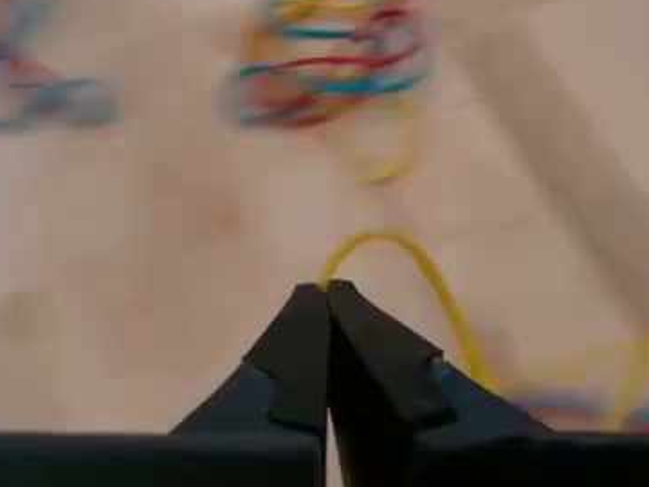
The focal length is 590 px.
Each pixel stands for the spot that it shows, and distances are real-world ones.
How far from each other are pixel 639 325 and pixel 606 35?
0.101m

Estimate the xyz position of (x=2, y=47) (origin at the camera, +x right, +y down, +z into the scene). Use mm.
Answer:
(-163, -99, 278)

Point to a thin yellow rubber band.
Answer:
(428, 264)

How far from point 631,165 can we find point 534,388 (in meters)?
0.077

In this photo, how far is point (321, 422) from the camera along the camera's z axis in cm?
6.2

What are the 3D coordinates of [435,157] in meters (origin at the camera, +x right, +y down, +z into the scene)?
(0.038, -0.030, 0.208)

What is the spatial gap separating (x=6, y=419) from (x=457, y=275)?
17.4 centimetres

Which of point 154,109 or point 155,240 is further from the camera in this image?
point 154,109

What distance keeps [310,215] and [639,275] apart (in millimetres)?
104

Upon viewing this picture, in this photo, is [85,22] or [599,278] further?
[85,22]

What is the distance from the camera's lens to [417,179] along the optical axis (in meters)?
0.207

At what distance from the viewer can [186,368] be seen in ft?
0.669

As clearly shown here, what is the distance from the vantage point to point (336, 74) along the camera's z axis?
228mm

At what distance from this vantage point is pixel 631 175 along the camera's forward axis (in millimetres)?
191

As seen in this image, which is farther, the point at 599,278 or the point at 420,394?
the point at 599,278

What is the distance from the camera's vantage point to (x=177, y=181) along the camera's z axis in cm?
22.9

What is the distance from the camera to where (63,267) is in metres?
0.229

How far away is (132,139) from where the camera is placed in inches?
9.49
